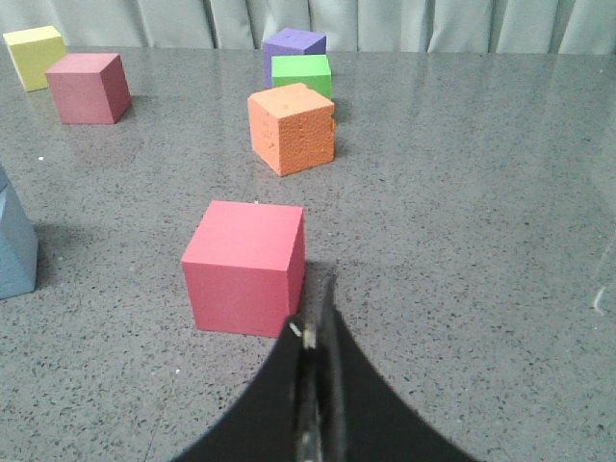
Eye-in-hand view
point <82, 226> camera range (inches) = 15.4
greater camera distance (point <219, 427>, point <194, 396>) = point <194, 396>
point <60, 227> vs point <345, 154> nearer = point <60, 227>
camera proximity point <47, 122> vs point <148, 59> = point <47, 122>
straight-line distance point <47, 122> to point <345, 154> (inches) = 13.5
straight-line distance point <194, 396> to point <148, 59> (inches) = 22.9
